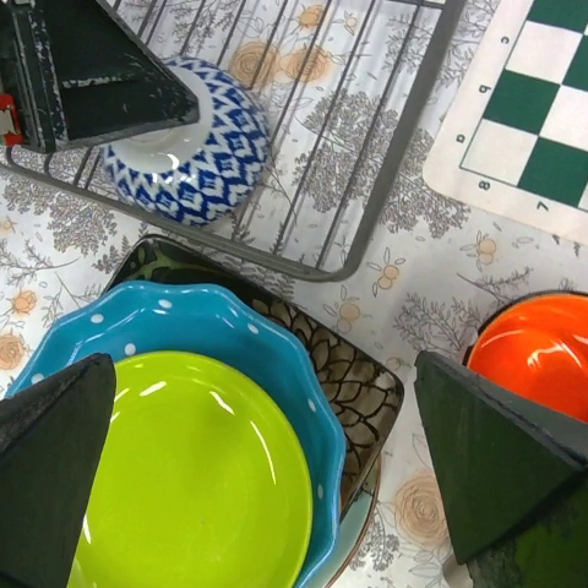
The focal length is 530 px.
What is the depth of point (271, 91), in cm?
38.6
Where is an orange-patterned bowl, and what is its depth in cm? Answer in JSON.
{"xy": [565, 349], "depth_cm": 30.3}
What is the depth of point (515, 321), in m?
0.281
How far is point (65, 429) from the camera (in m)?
0.113
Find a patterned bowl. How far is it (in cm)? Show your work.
Location: (183, 170)
Endpoints: (149, 210), (238, 83)
Size in pixels = √((238 - 149)² + (210 - 83)²) = 155 px
Actual size ≈ 9.8 cm
Depth = focal length · actual size / size in pixels = 530 · 9.8 / 155 = 33.5 cm
